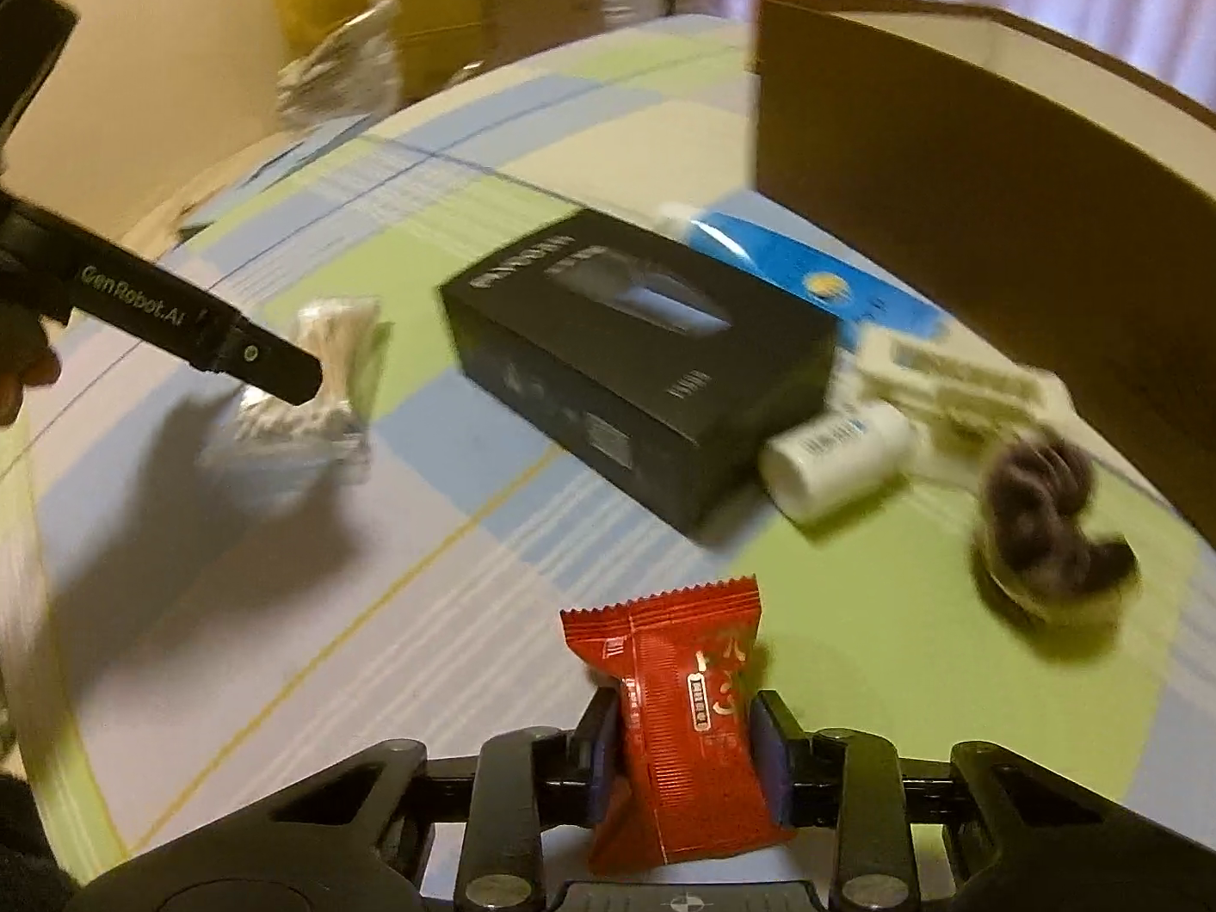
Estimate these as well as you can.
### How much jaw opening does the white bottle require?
Roughly 30 mm.

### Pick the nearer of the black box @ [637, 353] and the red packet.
The red packet.

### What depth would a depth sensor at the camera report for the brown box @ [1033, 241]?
Roughly 207 mm.

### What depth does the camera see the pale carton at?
Roughly 206 mm.

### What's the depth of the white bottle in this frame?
Roughly 192 mm.

